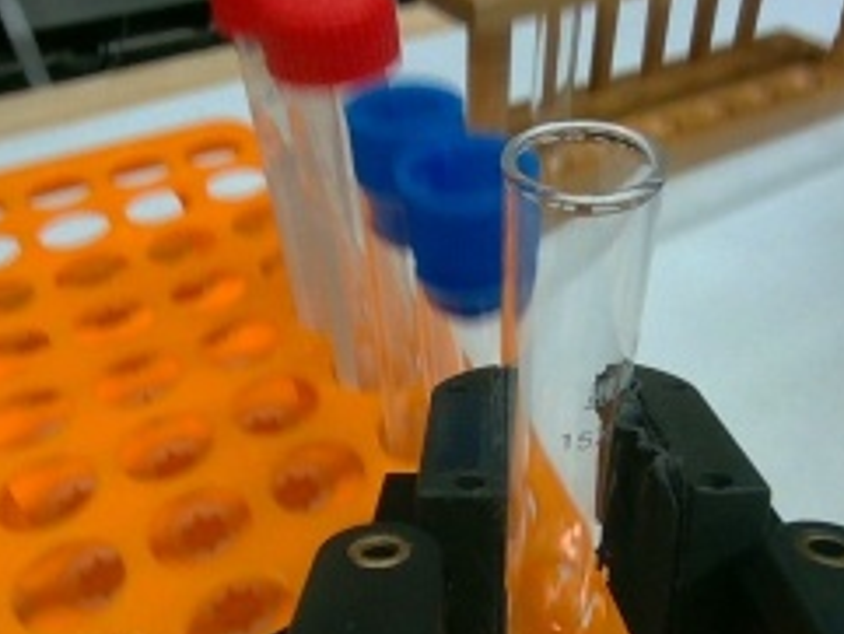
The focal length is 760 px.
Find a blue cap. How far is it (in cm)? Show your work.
Location: (446, 173)
Edges: (446, 309), (452, 141)
Apparent size = √((452 − 446)² + (309 − 141)²) = 168 px
Real size ≈ 2.1 cm
Distance = focal length × real size / apparent size = 760 × 2.1 / 168 = 9.5 cm
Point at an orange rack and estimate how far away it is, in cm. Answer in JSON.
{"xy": [92, 453], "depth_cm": 14.7}
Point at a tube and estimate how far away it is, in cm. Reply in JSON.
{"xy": [583, 169], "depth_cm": 6.8}
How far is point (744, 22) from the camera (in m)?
0.366
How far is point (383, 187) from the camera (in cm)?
10.3
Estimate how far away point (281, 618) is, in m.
0.127
